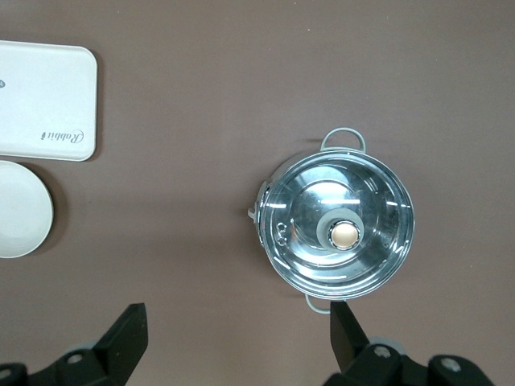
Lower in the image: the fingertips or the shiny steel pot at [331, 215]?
The fingertips are lower in the image.
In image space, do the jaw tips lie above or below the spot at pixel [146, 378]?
In the picture, the jaw tips are above the spot at pixel [146, 378].
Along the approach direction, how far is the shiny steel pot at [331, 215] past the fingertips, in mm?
About 295 millimetres along the axis.
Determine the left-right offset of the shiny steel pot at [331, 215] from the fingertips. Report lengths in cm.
About 12.0 centimetres right, I think.
